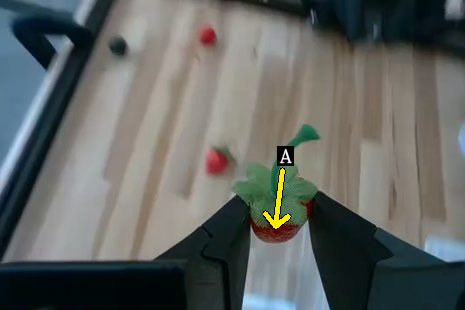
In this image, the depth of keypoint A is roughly 4 inches.
